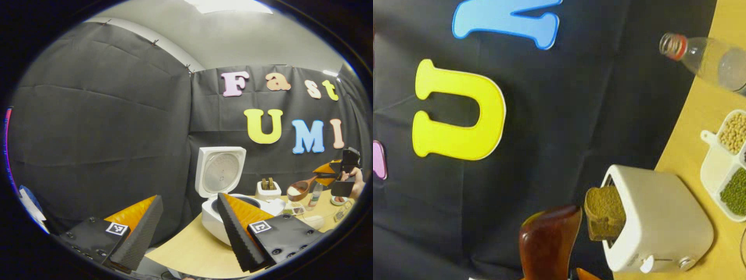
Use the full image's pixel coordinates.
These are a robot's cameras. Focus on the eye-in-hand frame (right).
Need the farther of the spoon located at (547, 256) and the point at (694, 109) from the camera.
point at (694, 109)
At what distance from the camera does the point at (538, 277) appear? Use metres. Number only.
0.089
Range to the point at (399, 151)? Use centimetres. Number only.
79.1
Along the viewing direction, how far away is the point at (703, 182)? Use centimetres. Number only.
42.8
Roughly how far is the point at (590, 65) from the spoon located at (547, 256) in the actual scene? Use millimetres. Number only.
628
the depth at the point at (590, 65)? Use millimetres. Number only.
644
